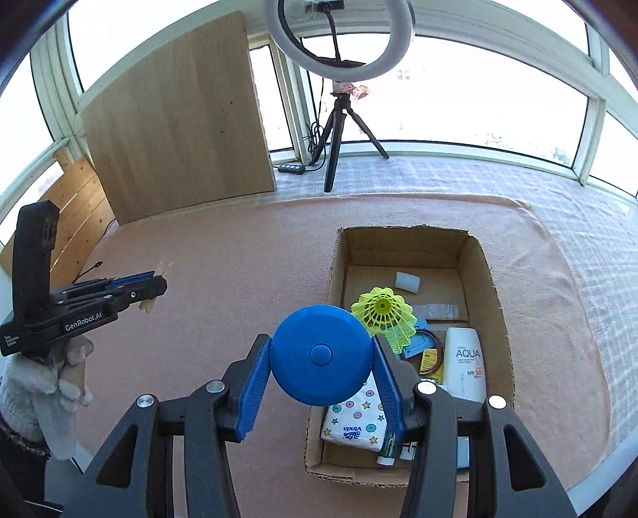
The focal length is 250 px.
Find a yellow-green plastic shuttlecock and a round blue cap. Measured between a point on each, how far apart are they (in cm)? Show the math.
Yellow-green plastic shuttlecock: pixel (382, 312), depth ≈ 21.3 cm
Round blue cap: pixel (319, 349), depth ≈ 10.5 cm
Offset across the image ≈ 5.5 cm
Depth offset = 21.3 - 10.5 = 10.8 cm
Total distance = √(offset across the image² + depth offset²) = √(5.5² + 10.8²) = 12.1 cm
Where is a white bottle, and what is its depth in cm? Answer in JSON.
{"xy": [463, 367], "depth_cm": 19.0}
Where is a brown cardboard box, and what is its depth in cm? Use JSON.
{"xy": [450, 265], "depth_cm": 29.1}
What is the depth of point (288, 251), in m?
0.365
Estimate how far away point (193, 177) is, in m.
0.469
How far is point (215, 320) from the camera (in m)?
0.309
